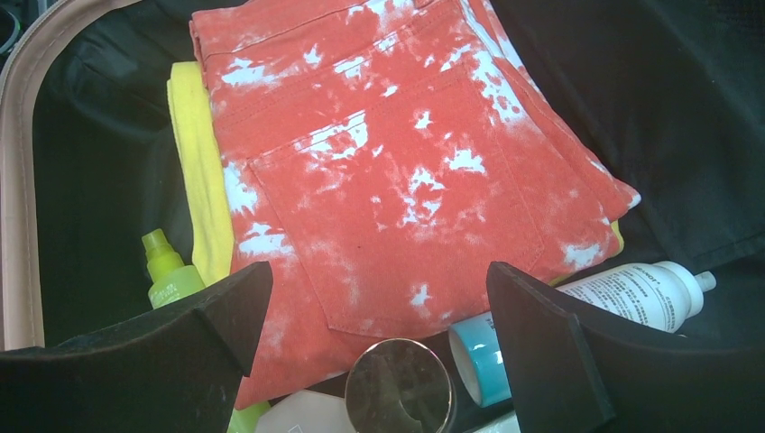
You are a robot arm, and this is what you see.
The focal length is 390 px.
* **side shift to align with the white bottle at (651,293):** Right by 14 cm.
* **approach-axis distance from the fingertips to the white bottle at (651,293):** 2 cm.
